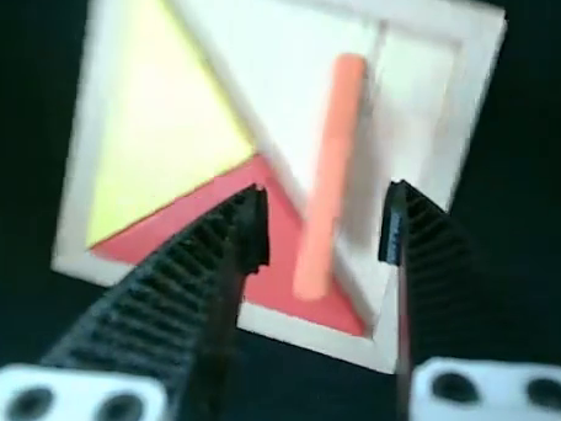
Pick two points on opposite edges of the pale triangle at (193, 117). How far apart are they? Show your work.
True size: about 4.6 cm
Opposite edges: (111, 104), (243, 125)
Apparent size = sqrt((243 - 111)^2 + (125 - 104)^2) = 134 px
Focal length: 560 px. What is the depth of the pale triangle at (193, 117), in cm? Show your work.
Depth = focal length * true size / apparent size = 560 * 4.6 / 134 = 19.2 cm
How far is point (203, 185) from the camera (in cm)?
19.3
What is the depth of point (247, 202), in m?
0.124
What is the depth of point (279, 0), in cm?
18.2
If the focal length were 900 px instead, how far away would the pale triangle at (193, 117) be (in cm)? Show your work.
Depth = focal length * true size / apparent size = 900 * 4.6 / 134 = 30.9 cm
